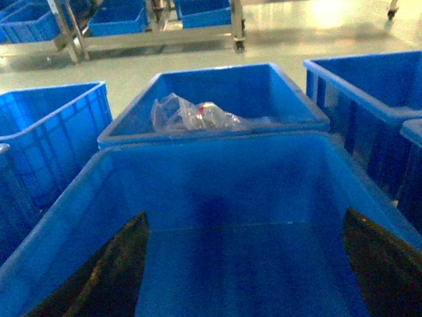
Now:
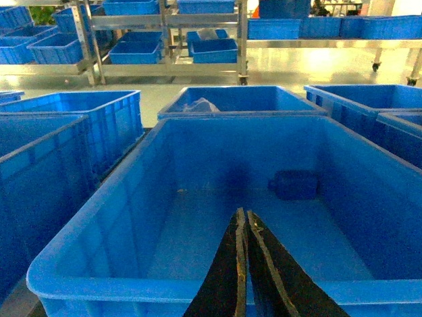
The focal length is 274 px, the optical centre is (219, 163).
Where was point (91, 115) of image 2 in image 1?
[21, 140]
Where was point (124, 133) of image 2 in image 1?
[85, 143]
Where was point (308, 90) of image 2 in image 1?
[308, 67]
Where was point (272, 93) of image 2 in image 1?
[265, 76]
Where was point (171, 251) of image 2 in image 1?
out of view
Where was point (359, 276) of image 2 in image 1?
out of view
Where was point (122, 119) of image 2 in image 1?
[78, 126]
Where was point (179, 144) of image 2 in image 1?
[128, 180]
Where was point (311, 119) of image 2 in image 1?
[305, 139]
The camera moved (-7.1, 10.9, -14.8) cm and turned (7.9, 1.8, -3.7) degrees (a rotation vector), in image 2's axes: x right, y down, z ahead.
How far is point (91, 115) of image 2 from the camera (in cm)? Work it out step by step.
Match in image 1: (21, 140)
Lens distortion: small
With the camera's turn undone = (21, 140) rotated by (-7.9, -1.8, 3.7) degrees = (9, 164)
Disparity in x = 9 - 91 = -82 px
Pixels from centre = 9 - 219 = -210 px
Depth = (focal length * move right - pixels from centre * move ahead) / disparity = (274 * (-7.1) - (-210) * (-14.8)) / (-82) = (-1945.4 - 3108) / (-82) = -5053.4 / (-82) = 61.6 cm
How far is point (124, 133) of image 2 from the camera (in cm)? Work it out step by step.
Match in image 1: (85, 143)
Lens distortion: small
With the camera's turn undone = (85, 143) rotated by (-7.9, -1.8, 3.7) degrees = (75, 172)
Disparity in x = 75 - 124 = -49 px
Pixels from centre = 75 - 219 = -144 px
Depth = (focal length * move right - pixels from centre * move ahead) / disparity = (274 * (-7.1) - (-144) * (-14.8)) / (-49) = (-1945.4 - 2131.2) / (-49) = -4076.6 / (-49) = 83.2 cm
